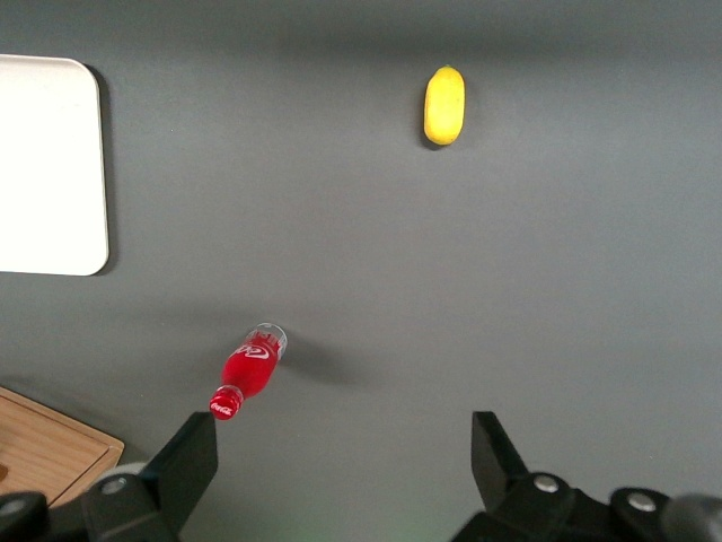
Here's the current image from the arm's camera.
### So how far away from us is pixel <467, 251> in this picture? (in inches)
23 inches

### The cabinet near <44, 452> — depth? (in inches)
22 inches

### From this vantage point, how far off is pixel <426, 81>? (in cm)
54 centimetres

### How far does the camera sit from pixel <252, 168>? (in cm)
55 centimetres

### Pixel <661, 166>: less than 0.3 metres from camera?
nope

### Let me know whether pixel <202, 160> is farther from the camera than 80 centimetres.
nope

